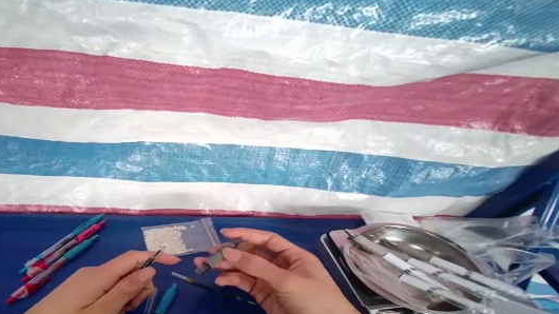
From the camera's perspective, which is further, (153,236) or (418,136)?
(418,136)

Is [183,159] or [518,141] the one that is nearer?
[183,159]

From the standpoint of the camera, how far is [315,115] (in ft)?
1.354

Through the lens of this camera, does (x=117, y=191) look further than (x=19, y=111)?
Yes

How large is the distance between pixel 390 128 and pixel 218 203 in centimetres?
24.9

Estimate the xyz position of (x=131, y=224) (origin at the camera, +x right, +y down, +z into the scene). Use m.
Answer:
(-0.199, 0.117, 0.409)

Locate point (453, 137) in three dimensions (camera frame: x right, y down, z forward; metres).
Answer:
(0.195, -0.022, 0.473)

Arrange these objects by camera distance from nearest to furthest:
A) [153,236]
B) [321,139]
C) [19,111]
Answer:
[19,111] → [153,236] → [321,139]

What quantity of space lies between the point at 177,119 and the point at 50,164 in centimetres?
19.2

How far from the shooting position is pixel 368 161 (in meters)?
0.487

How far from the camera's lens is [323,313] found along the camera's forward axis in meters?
0.266

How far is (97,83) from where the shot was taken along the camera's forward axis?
0.328 m

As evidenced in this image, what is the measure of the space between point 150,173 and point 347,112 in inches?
10.07

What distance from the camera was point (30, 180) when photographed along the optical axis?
0.394 m

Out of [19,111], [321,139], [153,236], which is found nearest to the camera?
[19,111]

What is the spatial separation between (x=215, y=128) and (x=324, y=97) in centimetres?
12.6

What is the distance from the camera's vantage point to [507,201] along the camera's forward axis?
0.559 meters

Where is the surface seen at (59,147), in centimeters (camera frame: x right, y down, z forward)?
(-27.3, -2.3, 37.6)

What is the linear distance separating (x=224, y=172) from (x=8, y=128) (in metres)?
0.275

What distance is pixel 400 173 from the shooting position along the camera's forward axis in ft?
1.624

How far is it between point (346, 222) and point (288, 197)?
11.1 centimetres

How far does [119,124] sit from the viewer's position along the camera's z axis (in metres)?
0.368

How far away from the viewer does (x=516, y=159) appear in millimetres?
495
